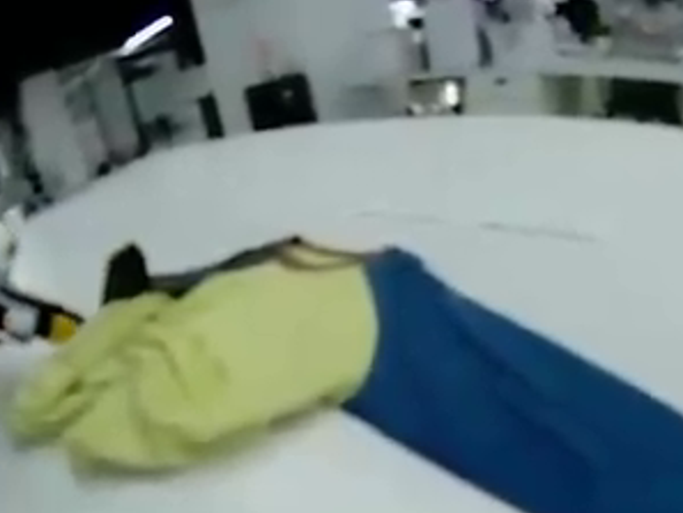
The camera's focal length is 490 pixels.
How far is the surface at (599,17) from where the picture was taken?
a. 4.813m
b. 6.786m
Answer: a
How far is the surface at (270,481) from where the picture was taken?
a. 0.569m
b. 0.177m
c. 0.386m
d. 0.261m
Answer: d
How far is the surface at (364,364) from where the picture was taken?
a. 0.466m
b. 0.331m
c. 0.655m
d. 0.235m
Answer: b
How far is the surface at (624,320) from where the picture was taken?
a. 0.174m
b. 0.319m
Answer: b
